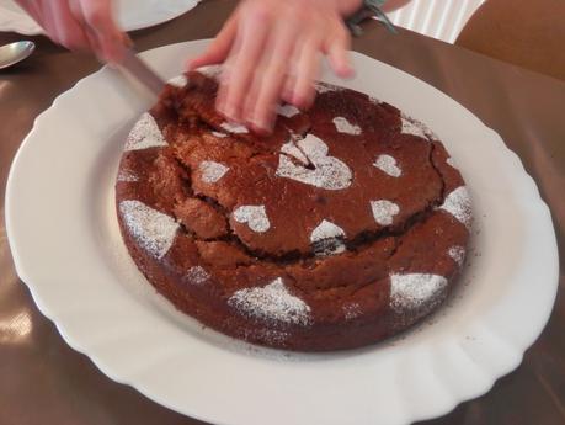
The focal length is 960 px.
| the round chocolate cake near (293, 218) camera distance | 60.4cm |
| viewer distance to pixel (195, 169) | 62.9cm |
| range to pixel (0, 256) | 62.8cm |
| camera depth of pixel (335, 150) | 64.8cm |
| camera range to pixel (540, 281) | 60.8cm |
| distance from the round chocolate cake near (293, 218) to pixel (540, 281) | 16.2cm |
